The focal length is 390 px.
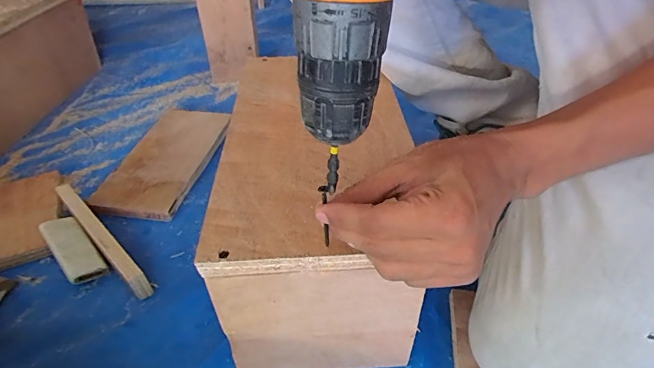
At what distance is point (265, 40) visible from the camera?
1.01 meters

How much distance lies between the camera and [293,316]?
31.8cm

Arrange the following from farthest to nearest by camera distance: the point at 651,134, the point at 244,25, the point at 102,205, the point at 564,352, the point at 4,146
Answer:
the point at 244,25
the point at 4,146
the point at 102,205
the point at 564,352
the point at 651,134

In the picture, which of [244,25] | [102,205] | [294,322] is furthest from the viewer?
[244,25]

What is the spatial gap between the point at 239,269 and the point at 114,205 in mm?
364

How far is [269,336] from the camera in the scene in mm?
337

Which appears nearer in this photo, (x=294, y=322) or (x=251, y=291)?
(x=251, y=291)

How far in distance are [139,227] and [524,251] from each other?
46.8cm

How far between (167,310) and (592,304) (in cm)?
40.6

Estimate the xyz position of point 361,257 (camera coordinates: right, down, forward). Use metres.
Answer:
(0.024, 0.051, 0.274)

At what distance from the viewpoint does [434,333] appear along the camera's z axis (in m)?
0.40

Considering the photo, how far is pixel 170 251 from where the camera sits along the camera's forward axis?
503 mm

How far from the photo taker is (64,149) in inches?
26.95

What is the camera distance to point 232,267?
27.1 cm

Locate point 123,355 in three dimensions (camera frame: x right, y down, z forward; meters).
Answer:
(-0.211, 0.177, 0.405)

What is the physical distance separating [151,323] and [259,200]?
9.10 inches

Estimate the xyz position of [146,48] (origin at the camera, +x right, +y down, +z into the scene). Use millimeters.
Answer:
(-477, -357, 1036)

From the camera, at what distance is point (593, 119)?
233 mm

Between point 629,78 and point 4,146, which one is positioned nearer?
point 629,78

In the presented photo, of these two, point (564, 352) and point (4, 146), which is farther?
point (4, 146)

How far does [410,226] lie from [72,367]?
0.39 meters

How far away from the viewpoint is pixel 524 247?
298 mm

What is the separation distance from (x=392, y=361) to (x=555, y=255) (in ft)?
0.61
